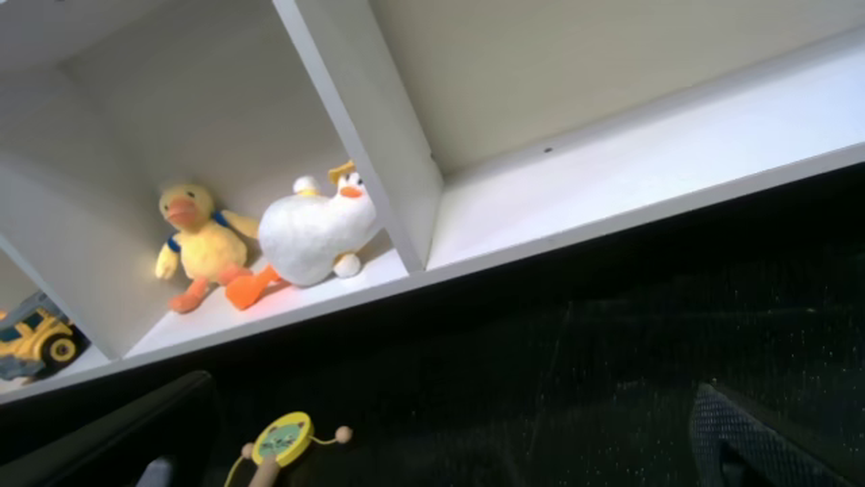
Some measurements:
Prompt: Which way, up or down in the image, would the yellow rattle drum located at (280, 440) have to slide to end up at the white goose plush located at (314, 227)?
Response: up

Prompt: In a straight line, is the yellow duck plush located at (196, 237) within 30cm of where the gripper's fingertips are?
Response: no

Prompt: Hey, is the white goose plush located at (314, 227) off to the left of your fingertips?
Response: yes

